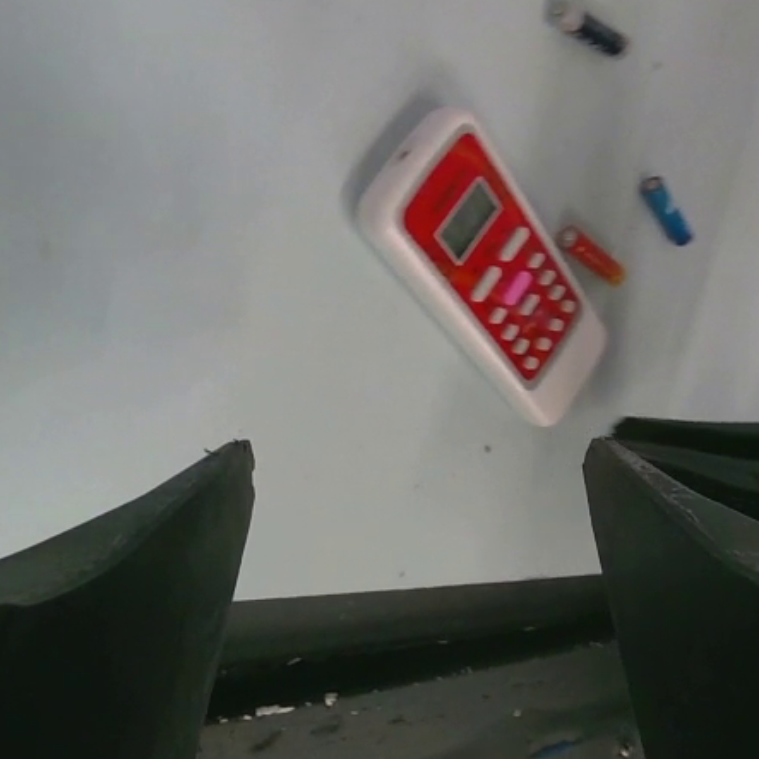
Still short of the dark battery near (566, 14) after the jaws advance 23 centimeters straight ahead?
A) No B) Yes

A

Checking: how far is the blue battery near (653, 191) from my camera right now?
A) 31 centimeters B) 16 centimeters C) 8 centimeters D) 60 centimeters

A

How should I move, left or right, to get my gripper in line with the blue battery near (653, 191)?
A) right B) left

A

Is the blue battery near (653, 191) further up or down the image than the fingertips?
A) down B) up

B

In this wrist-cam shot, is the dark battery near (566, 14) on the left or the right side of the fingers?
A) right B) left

A

